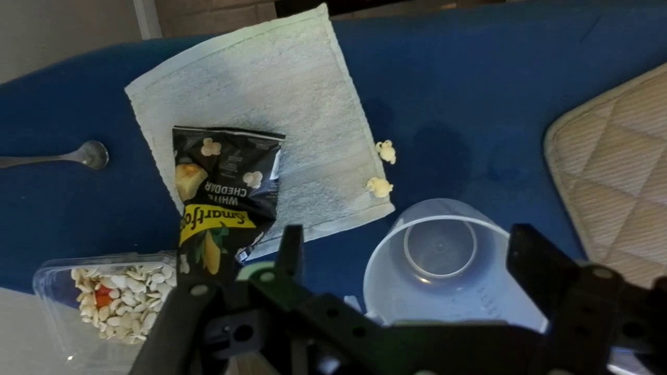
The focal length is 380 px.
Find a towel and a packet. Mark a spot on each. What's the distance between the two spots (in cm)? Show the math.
Towel: at (260, 79), depth ~ 38.4 cm
Packet: at (227, 157), depth ~ 38.3 cm
Offset across the image ~ 8.4 cm
Depth offset = 38.4 - 38.3 = 0.1 cm
Straight-line distance = sqrt(offset across the image**2 + depth offset**2) = sqrt(8.4**2 + 0.1**2) = 8.4 cm
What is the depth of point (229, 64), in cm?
38.3
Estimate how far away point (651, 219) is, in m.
0.354
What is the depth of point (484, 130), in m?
0.366
